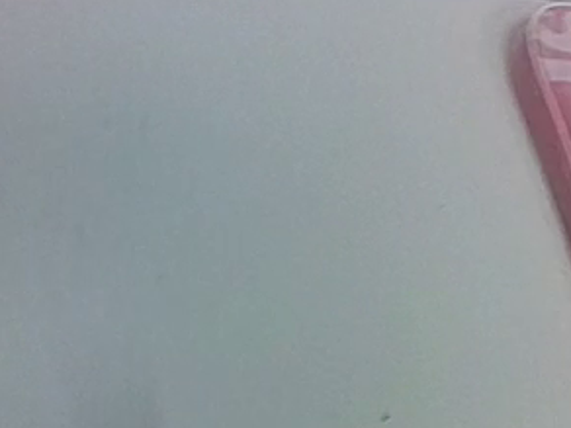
Which is the closer of the two, pixel [59, 251] or pixel [190, 81]? Pixel [59, 251].
Which of pixel [176, 268] and pixel [118, 0] is at the greater distance from the camera? Pixel [118, 0].
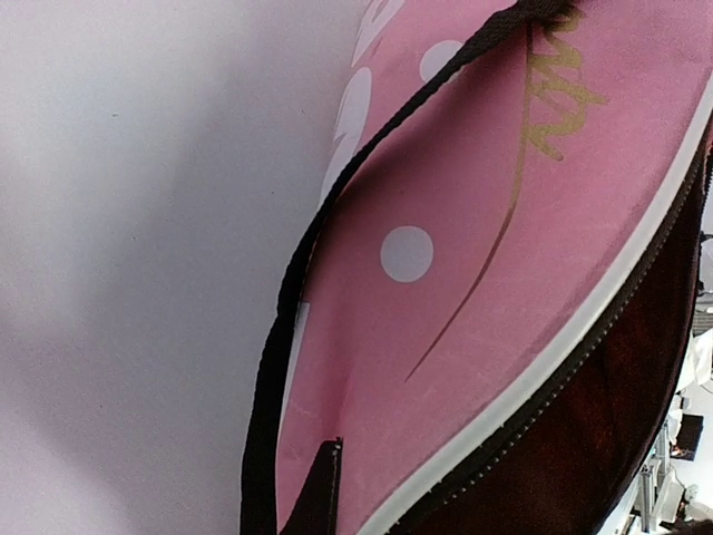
Which is the closer of the two, pixel [228, 415] or pixel [290, 29]? Pixel [228, 415].
Which of pixel [325, 58] and pixel [139, 461] is at the greater distance from the camera? Pixel [325, 58].
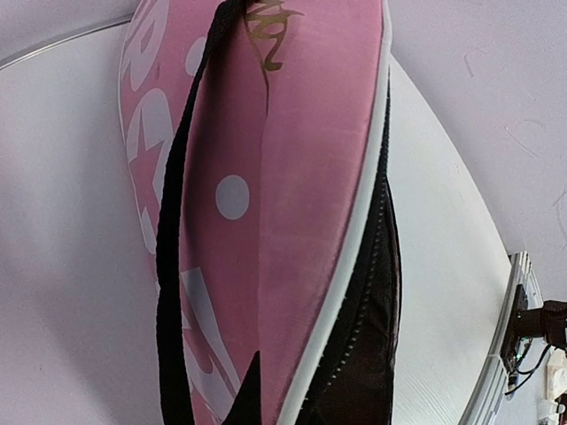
Which is the closer of the two, pixel [250, 29] or pixel [183, 164]? Pixel [250, 29].
Which of pixel [427, 154] and pixel [372, 206] is at the greater distance from the camera? Pixel [427, 154].
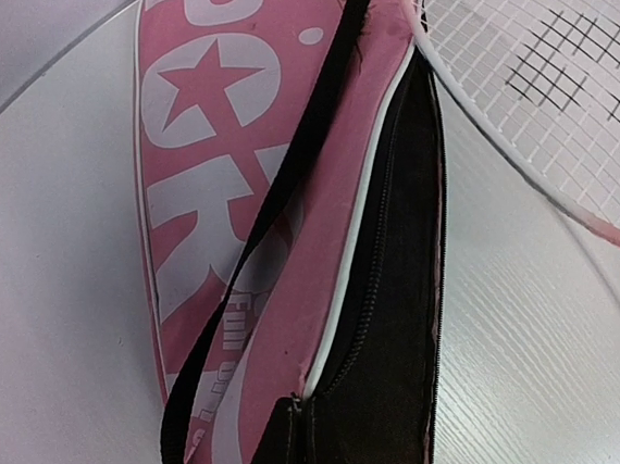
Which is the closer of the two, pixel [243, 193] or pixel [275, 454]? Pixel [275, 454].
Which of pixel [219, 32] and pixel [141, 426] is at the greater distance from the camera? Pixel [219, 32].
